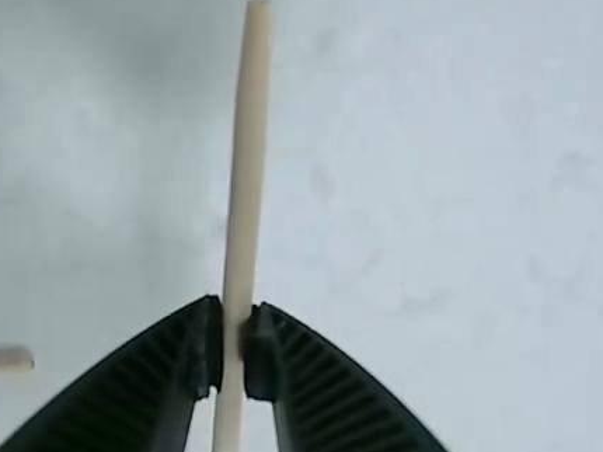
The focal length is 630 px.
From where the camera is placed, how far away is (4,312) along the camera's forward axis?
198 mm

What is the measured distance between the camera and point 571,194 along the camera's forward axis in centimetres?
16.7

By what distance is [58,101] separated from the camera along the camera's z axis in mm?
165

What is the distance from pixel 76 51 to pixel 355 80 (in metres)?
0.071

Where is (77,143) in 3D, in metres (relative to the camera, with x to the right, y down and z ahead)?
(-0.061, -0.022, 0.170)

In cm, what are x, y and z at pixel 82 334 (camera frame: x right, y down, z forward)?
(-7.1, 3.5, 20.0)

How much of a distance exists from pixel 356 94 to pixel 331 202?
0.030 meters

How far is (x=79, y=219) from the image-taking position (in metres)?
0.181

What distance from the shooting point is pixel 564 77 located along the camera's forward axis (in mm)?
154

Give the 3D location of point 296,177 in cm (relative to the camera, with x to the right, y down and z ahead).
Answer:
(-0.1, -1.3, 17.0)

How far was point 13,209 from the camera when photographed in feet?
0.593

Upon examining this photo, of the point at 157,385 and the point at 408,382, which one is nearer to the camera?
the point at 157,385

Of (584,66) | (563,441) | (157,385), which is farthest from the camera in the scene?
(563,441)

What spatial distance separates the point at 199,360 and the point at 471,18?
9.8 centimetres

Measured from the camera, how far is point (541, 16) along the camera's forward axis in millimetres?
148

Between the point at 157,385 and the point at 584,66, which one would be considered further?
the point at 584,66

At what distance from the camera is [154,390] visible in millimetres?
103

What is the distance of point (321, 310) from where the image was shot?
0.189 meters

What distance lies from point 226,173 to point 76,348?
3.26 inches

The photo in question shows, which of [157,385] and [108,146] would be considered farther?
[108,146]

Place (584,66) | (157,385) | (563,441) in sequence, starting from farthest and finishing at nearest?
(563,441) > (584,66) > (157,385)

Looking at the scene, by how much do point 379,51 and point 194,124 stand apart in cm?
5.0

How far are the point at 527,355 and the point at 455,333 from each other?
23 millimetres
